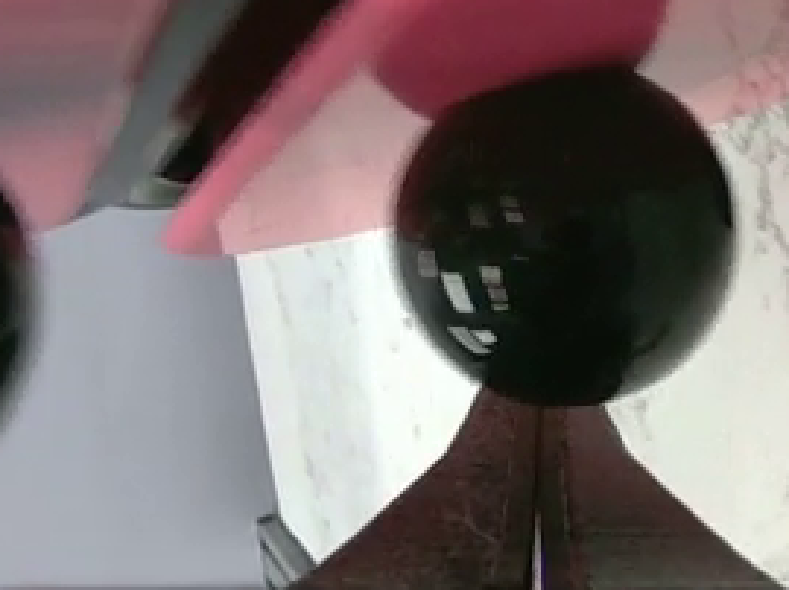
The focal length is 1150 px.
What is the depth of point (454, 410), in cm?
40.2
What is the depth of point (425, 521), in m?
0.091
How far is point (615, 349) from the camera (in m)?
0.101
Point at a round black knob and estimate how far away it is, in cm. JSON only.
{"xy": [559, 205], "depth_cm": 9.8}
